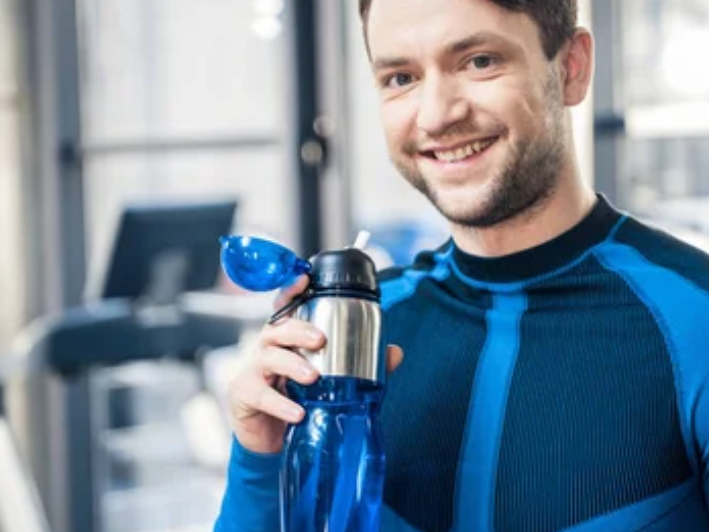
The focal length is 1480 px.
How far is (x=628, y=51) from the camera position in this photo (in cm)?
305

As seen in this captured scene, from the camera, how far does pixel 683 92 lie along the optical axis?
3.08 metres

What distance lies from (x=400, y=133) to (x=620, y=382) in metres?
0.25

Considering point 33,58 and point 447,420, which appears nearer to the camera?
point 447,420

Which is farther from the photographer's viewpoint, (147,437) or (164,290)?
(147,437)

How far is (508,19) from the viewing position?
1091mm

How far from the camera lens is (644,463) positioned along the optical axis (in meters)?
1.09

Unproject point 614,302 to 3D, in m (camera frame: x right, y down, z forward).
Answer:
(0.20, 0.03, 1.15)

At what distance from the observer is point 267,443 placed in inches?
44.0

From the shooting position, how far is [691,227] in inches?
124

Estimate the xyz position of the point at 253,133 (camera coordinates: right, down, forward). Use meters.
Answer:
(-0.26, -0.34, 3.77)

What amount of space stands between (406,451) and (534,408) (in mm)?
118

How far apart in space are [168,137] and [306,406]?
125 inches

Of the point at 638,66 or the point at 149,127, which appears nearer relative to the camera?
the point at 638,66

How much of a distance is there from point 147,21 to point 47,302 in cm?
86

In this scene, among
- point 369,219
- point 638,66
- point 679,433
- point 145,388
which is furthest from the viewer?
point 145,388

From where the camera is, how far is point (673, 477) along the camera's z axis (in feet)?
3.53

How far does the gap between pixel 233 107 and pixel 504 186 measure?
9.88ft

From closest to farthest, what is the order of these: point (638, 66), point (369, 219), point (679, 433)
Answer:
point (679, 433) → point (638, 66) → point (369, 219)

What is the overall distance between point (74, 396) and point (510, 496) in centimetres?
323

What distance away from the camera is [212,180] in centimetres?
410

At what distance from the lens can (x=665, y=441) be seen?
108 centimetres

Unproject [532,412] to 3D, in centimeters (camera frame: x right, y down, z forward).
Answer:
(14, 11, 116)
